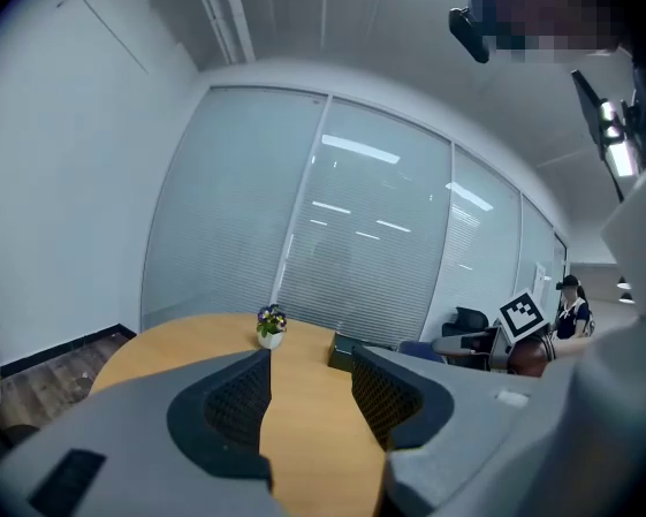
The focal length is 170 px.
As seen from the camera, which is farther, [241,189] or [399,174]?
[399,174]

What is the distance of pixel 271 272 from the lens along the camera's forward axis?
1087 mm

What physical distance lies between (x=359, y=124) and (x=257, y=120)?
2.589 ft

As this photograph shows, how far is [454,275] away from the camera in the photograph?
1.205 m

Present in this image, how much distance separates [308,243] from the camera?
1.112m

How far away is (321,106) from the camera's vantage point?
3.683 feet

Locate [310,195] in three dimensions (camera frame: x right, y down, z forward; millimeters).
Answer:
(-82, -421, 1113)

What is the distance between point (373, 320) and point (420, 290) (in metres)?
0.415

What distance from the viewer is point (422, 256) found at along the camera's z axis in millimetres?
1182

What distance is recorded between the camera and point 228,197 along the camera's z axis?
3.491 feet

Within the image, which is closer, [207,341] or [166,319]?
[207,341]

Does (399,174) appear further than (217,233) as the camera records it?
Yes

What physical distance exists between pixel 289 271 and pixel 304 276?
0.103 metres

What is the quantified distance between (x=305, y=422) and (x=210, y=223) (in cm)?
121.6

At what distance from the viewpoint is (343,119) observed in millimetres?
1138

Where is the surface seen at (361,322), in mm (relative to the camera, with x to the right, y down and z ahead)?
(261, 440, 1138)

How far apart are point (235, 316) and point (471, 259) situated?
1.742m

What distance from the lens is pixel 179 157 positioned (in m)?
1.024

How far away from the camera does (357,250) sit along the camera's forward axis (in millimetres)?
1141

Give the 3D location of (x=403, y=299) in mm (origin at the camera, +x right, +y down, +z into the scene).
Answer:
(574, 293, 1168)

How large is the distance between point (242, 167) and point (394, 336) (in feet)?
5.333
